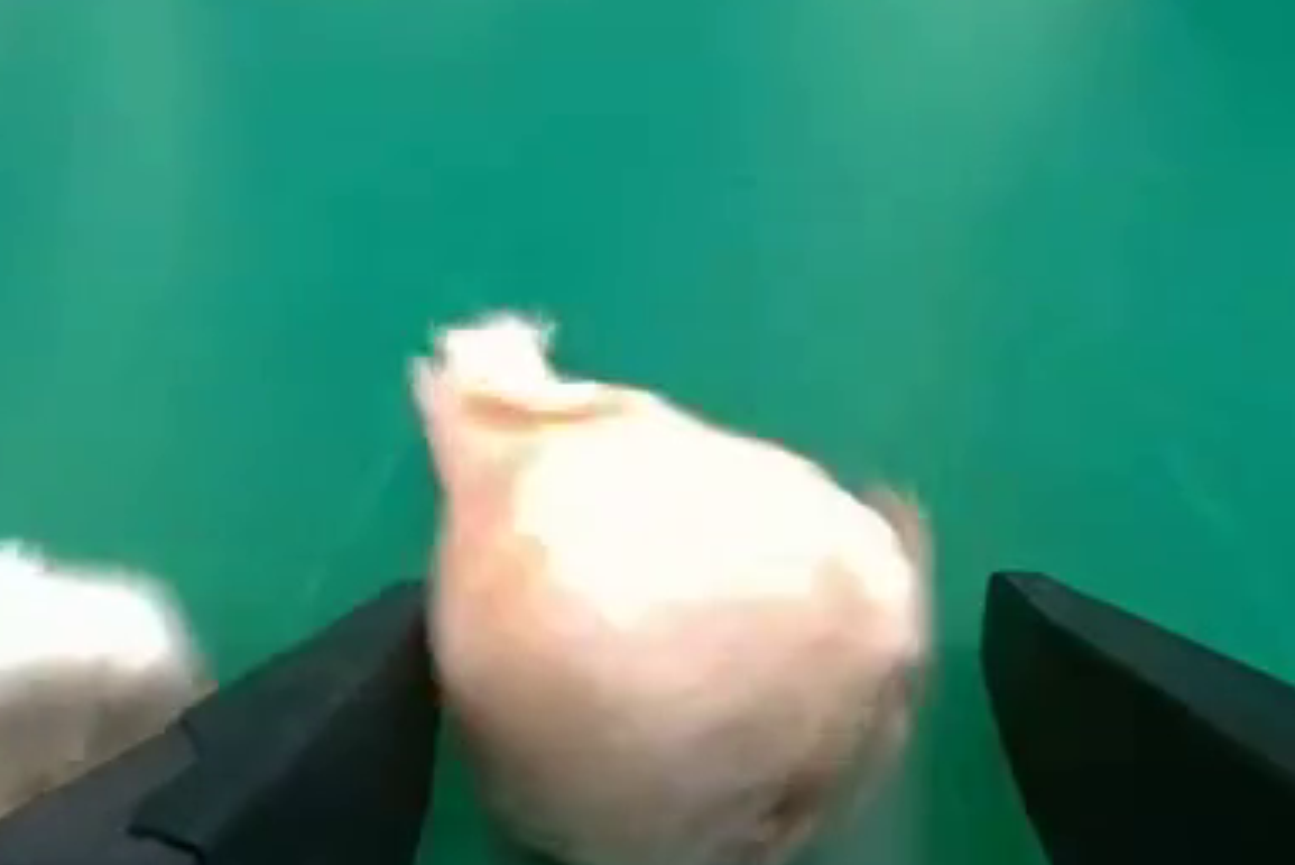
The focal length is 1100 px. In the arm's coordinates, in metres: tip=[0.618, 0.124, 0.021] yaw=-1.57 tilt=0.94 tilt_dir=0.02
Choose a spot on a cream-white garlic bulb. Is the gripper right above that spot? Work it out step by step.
Cream-white garlic bulb: at (664, 637)
Going straight down, the gripper lands at: (700, 640)
Gap right in the picture ≈ -0.004 m
Gap up in the picture ≈ -0.009 m
Picture right, in the arm's axes = (cos(yaw), sin(yaw)) = (cos(-1.57), sin(-1.57)) = (0.001, -1.000)
Picture up, in the arm's axes = (-sin(yaw), cos(yaw)) = (1.000, 0.001)
Move = gap right × picture right + gap up × picture up = -0.004 × (0.001, -1.000) + (-0.009) × (1.000, 0.001) = (-0.009, 0.004) m
Target = tip + move = (0.618, 0.124) + (-0.009, 0.004) = (0.609, 0.128) m
Distance to move = √((-0.009)² + 0.004²) = 0.010 m
Lined up (within 0.02 m)? 0.010 < 0.02, so yes
